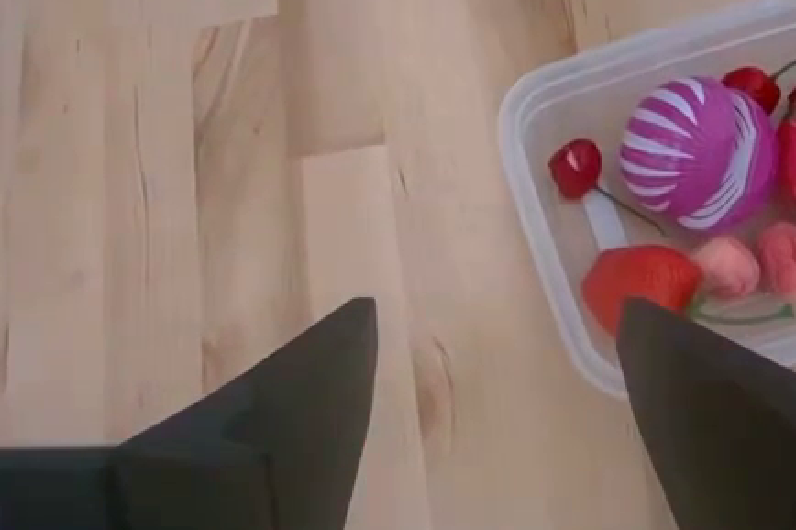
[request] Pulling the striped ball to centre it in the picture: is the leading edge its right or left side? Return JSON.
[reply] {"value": "left"}
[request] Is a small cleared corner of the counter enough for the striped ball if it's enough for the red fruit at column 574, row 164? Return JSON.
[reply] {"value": "no"}
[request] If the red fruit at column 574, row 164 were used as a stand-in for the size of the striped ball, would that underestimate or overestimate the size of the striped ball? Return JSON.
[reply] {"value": "underestimate"}
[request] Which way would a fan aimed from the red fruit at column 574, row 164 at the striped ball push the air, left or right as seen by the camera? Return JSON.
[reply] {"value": "right"}
